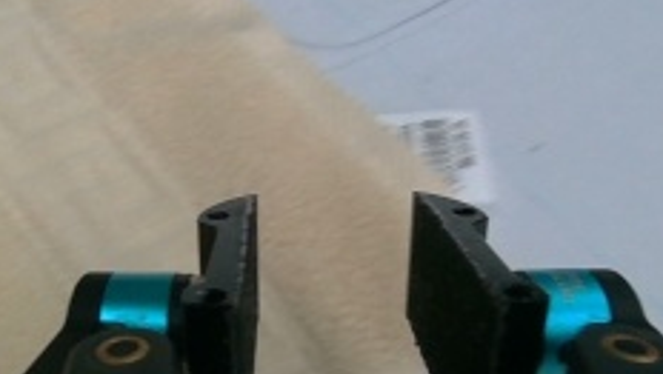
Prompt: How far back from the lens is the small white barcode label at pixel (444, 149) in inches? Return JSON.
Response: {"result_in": 7.2}

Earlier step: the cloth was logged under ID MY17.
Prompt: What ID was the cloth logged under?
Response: MY17

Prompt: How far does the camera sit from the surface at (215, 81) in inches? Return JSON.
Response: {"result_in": 7.3}

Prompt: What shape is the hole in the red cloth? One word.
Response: Beige

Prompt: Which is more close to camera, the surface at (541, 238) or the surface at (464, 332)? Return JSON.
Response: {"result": "surface at (464, 332)"}

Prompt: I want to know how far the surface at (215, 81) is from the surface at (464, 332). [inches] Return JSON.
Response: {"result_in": 4.9}

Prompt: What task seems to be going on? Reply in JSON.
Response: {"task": "manipulating a cloth, possibly grasping or folding it"}

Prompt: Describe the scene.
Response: An open black gripper with shiny teal bands is positioned over a soft beige cloth. The cloth lies on a pale bluish-grey surface, and a white sticker with a barcode-like pattern is partly visible beside its edge. A thin dark line runs across the surface near the top.

